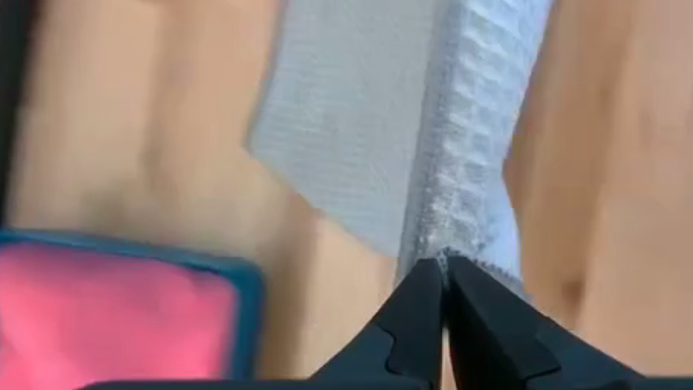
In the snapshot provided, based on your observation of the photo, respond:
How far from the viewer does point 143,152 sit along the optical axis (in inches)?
13.96

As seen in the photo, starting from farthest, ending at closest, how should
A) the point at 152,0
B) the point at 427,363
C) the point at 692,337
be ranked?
the point at 152,0 > the point at 692,337 > the point at 427,363

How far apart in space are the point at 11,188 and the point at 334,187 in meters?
0.235

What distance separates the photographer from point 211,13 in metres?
0.344

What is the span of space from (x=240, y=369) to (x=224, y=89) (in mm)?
181

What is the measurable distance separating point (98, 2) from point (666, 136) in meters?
0.388

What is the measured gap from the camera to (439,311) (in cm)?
7.7

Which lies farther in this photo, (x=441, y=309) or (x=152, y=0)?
(x=152, y=0)

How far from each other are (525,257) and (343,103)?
0.503 ft

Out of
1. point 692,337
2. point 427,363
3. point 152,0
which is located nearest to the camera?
point 427,363

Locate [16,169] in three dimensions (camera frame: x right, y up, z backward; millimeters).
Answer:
(-233, 18, -374)

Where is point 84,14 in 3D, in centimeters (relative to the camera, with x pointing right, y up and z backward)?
(-18.1, 12.6, -36.2)

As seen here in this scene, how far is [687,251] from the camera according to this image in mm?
285

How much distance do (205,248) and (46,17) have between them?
19.9cm

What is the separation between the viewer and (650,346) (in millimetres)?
290

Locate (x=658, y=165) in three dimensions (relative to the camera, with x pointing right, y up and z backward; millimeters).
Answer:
(193, 18, -288)

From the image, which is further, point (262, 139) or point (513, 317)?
point (262, 139)

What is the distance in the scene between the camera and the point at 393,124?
1.045 feet

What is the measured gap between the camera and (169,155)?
0.351 metres

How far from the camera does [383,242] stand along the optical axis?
0.320 meters

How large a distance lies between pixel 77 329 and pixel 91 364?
23 millimetres

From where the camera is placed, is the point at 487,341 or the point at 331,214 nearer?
the point at 487,341

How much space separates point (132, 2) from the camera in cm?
35.5
